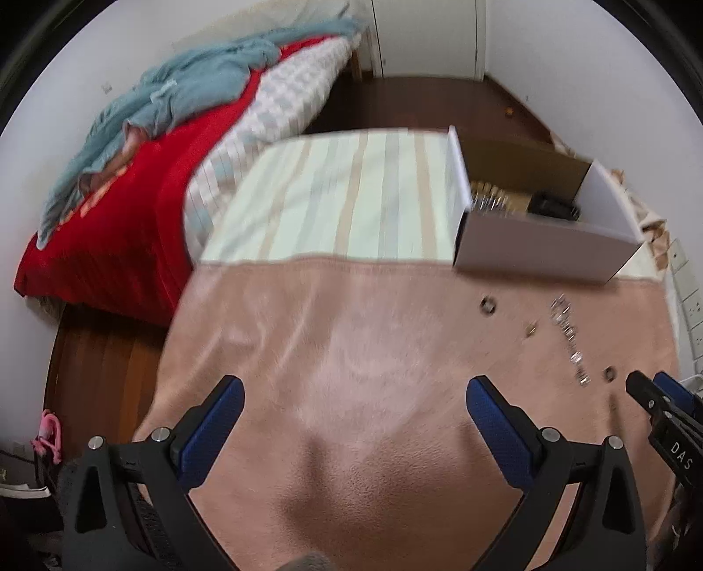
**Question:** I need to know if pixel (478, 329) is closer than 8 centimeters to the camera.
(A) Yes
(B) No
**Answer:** (B)

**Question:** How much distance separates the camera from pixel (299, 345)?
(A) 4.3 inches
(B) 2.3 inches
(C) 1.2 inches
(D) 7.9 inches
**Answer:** (D)

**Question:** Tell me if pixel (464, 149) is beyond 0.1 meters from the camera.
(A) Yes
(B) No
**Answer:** (A)

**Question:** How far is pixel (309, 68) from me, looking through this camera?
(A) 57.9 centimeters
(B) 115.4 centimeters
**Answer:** (A)

